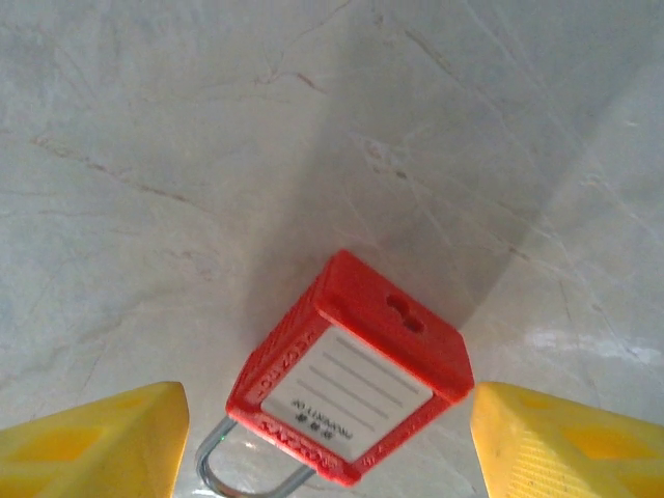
**Question:** what depth is the red padlock @ (x=353, y=389) at
Measure in cm.
**Answer:** 8.8

**Question:** What's the length of the vector from the red padlock @ (x=353, y=389) to pixel (x=515, y=156)? Measure in cm.
**Answer:** 6.0

**Question:** Depth of pixel (x=515, y=280) from the viewer? Measure in cm.
**Answer:** 9.5

**Question:** Camera-to-pixel (x=603, y=357) range? Measure in cm.
**Answer:** 10.0

**Question:** depth of pixel (x=283, y=355)
Measure in cm.
**Answer:** 8.7

**Question:** Give me the range from the camera to pixel (x=515, y=156). Measure in cm.
**Answer:** 8.4

**Question:** Quick one: depth of pixel (x=585, y=320)? Measure in cm.
**Answer:** 9.7

